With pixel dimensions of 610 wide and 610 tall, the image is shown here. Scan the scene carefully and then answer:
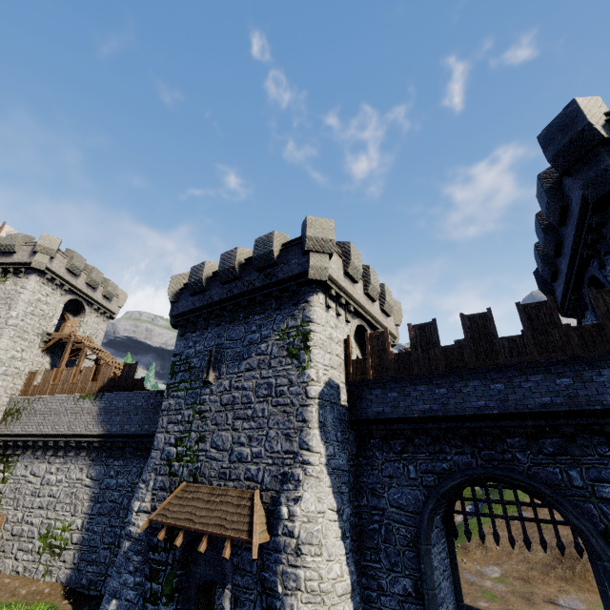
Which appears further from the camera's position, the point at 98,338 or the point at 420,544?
the point at 98,338

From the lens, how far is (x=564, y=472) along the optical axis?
30.9 ft

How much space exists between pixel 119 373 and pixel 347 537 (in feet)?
65.9

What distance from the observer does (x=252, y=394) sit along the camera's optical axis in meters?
13.2

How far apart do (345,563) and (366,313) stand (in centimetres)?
1096

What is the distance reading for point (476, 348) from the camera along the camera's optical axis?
11.4 m

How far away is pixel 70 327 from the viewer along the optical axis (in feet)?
97.4

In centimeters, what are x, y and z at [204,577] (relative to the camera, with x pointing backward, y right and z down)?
(-1155, -381, 1030)

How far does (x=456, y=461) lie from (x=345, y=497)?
13.8 ft

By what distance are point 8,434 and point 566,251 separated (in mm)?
34962

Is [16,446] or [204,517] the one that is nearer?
[204,517]

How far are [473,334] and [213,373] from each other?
1165 cm

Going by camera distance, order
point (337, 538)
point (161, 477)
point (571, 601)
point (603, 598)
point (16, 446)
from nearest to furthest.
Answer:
1. point (337, 538)
2. point (603, 598)
3. point (161, 477)
4. point (571, 601)
5. point (16, 446)

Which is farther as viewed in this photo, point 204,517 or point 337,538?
point 204,517

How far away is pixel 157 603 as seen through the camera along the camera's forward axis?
11.8m

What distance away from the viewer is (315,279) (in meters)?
13.4

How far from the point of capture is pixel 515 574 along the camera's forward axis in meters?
20.7

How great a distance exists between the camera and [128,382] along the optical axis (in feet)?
69.1

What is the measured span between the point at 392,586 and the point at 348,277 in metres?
12.3

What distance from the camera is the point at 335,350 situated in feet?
45.2

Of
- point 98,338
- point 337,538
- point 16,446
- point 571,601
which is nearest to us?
point 337,538

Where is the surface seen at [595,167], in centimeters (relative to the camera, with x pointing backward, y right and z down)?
(-884, 842, -399)

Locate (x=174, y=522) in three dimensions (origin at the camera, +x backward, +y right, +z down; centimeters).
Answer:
(-1178, -503, 841)
